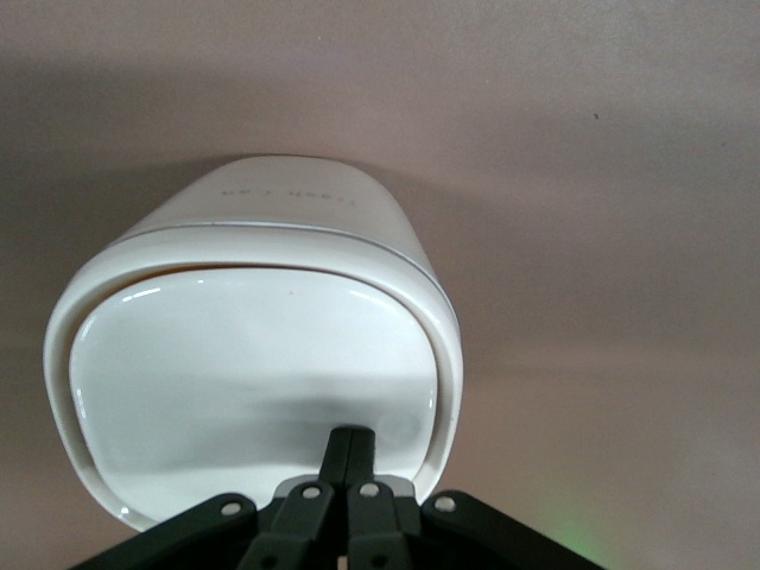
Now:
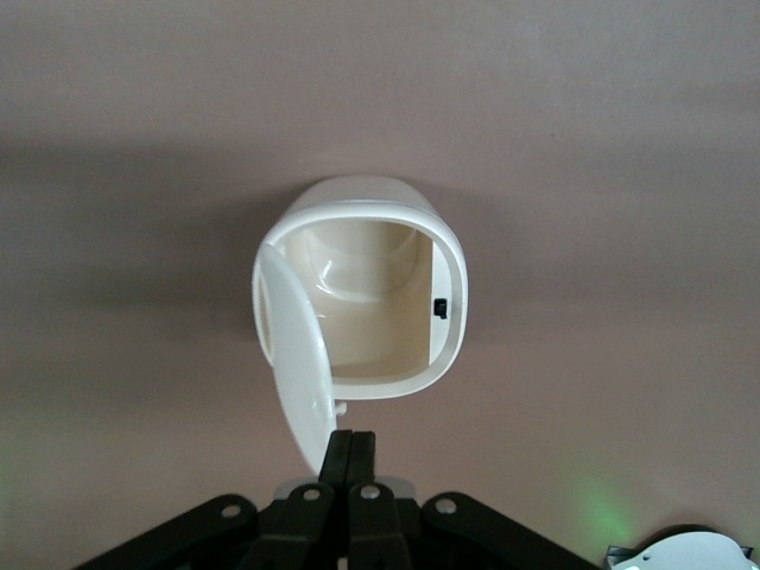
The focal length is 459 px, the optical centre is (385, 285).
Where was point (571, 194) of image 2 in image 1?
[610, 206]
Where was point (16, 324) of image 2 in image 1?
out of view
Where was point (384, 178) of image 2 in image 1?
[333, 164]
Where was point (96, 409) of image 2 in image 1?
out of view
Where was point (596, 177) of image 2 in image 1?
[648, 184]
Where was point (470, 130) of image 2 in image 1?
[474, 97]
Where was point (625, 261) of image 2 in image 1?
[666, 302]
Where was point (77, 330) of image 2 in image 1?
out of view
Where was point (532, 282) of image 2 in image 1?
[538, 323]
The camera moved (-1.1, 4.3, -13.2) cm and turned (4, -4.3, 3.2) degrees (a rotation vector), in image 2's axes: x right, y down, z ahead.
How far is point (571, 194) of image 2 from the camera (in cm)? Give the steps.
In image 1: (610, 206)
Lens distortion: small
With the camera's turn undone = (610, 206) rotated by (-4, 4.3, -3.2) degrees = (648, 222)
Disparity in x = 648 - 571 = 77 px
Pixels from centre = 648 - 385 = 263 px
Depth = (focal length * move right - pixels from centre * move ahead) / disparity = (459 * (-1.1) - 263 * (-13.2)) / 77 = (-504.9 - (-3471.6)) / 77 = 2966.7 / 77 = 38.5 cm
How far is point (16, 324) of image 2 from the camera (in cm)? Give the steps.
In image 1: out of view, so can't triangulate
Estimated depth ~ 42.7 cm
